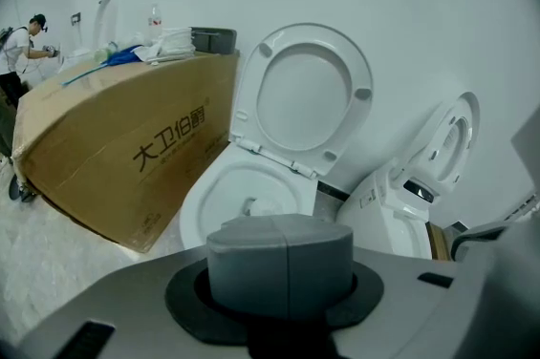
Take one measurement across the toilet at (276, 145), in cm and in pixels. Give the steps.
True size ≈ 35.3 cm
Edges: (231, 126), (329, 169)
Size in pixels = √((329 - 231)² + (169 - 126)²) = 107 px
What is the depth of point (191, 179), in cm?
67.4
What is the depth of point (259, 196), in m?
0.59
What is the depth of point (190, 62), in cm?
35.9
